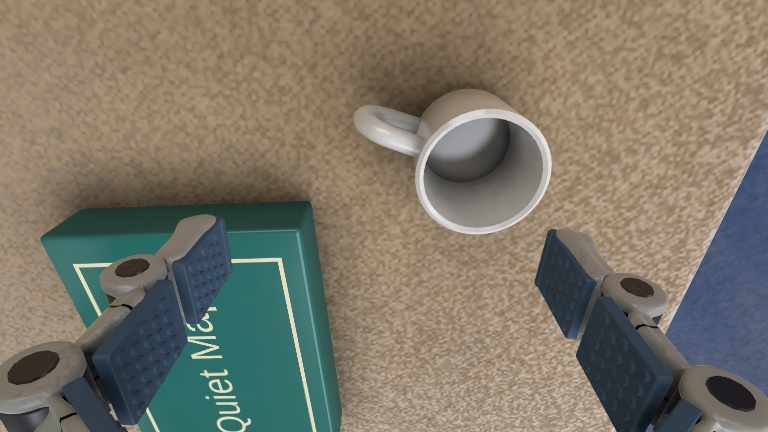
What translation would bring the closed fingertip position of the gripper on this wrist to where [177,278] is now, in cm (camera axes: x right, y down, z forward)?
(-5.7, 0.6, -2.8)

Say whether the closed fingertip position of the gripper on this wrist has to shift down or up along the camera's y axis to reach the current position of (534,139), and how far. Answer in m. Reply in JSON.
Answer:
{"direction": "up", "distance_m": 0.047}

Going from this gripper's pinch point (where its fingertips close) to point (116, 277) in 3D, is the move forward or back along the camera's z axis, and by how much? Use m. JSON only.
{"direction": "back", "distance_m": 0.038}

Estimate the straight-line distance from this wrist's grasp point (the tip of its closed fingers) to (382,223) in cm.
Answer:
14.2

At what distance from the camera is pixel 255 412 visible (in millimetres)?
318

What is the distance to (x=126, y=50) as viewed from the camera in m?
0.230

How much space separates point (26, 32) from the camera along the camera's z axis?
0.742ft

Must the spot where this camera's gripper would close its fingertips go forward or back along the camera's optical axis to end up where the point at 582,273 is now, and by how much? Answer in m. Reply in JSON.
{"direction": "back", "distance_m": 0.027}

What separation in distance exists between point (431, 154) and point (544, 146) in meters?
0.076

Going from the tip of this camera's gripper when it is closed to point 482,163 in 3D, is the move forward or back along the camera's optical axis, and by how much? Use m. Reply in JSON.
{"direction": "forward", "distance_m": 0.113}

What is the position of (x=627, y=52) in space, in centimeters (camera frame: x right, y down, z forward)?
(13.6, -9.1, 22.7)

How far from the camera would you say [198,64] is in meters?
0.233

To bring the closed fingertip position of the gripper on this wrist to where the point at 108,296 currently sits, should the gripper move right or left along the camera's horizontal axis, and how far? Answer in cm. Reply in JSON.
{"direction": "left", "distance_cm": 6.9}

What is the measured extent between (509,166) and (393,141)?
0.083m

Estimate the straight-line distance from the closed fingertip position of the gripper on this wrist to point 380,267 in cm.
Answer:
16.2

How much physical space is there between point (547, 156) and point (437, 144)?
73mm

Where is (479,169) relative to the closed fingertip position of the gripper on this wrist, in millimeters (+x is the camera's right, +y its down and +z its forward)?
(60, -40, 115)

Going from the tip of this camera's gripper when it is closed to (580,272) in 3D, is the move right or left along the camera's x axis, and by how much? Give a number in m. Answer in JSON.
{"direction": "right", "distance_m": 0.054}

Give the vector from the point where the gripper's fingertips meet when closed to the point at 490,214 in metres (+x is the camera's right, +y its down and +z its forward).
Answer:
(0.058, -0.012, 0.082)

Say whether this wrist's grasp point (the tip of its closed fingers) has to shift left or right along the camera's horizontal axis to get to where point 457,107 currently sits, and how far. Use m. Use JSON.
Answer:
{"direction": "right", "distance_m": 0.035}
